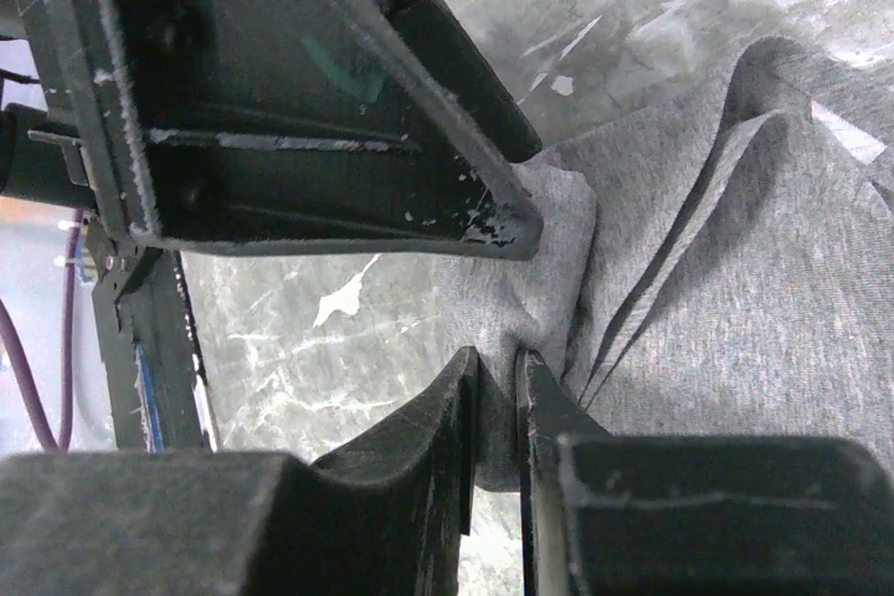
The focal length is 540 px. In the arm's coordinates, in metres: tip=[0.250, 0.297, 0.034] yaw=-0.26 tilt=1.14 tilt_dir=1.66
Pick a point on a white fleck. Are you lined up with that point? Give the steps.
White fleck: pixel (344, 301)
Going straight down, the gripper lands at: (503, 363)
Error right in the image ~ -0.105 m
Error up in the image ~ 0.029 m
Image right, in the arm's axes = (cos(yaw), sin(yaw)) = (cos(-0.26), sin(-0.26)) = (0.966, -0.257)
Image up, in the arm's axes = (-sin(yaw), cos(yaw)) = (0.257, 0.966)
Move = error right * image right + error up * image up = -0.105 * (0.966, -0.257) + 0.029 * (0.257, 0.966) = (-0.094, 0.055) m
Goal = tip + move = (0.250, 0.297) + (-0.094, 0.055) = (0.156, 0.352) m
Distance to move = sqrt((-0.094)**2 + 0.055**2) = 0.109 m
Lined up (within 0.02 m)? 0.109 >= 0.02, so no
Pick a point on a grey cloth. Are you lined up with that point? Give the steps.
Grey cloth: pixel (735, 301)
Going straight down, the gripper lands at: (503, 363)
Error right in the image ~ 0.057 m
Error up in the image ~ 0.015 m
Image right, in the arm's axes = (cos(yaw), sin(yaw)) = (cos(-0.26), sin(-0.26)) = (0.966, -0.257)
Image up, in the arm's axes = (-sin(yaw), cos(yaw)) = (0.257, 0.966)
Move = error right * image right + error up * image up = 0.057 * (0.966, -0.257) + 0.015 * (0.257, 0.966) = (0.059, 0.000) m
Goal = tip + move = (0.250, 0.297) + (0.059, 0.000) = (0.309, 0.297) m
Distance to move = sqrt(0.059**2 + 0.000**2) = 0.059 m
Lined up (within 0.02 m)? 0.059 >= 0.02, so no
